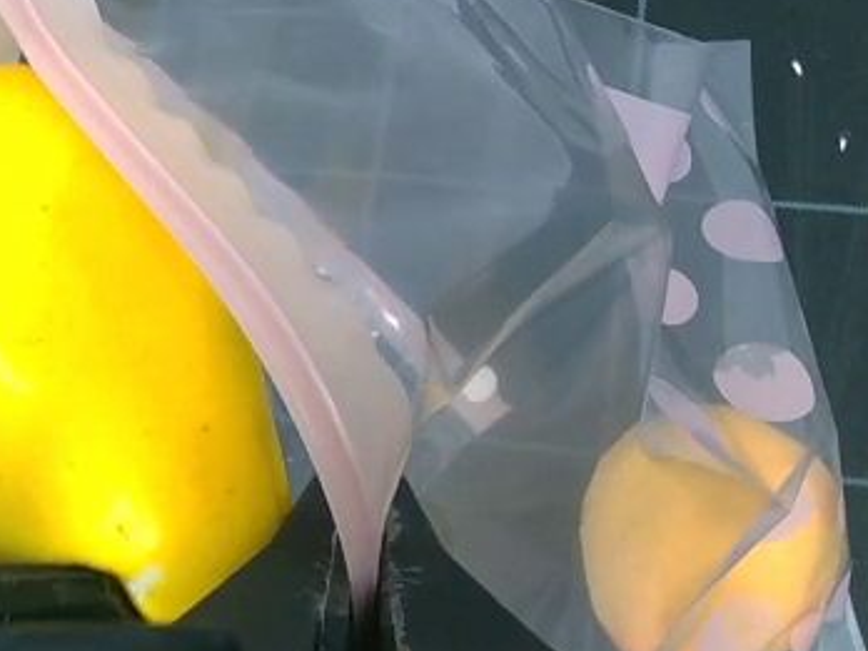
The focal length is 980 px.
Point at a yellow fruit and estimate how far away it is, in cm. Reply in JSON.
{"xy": [674, 512], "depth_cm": 34.4}
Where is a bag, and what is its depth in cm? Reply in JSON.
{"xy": [462, 193], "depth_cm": 39.9}
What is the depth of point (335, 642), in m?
0.086
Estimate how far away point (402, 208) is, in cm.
39.6
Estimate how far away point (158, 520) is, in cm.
10.9
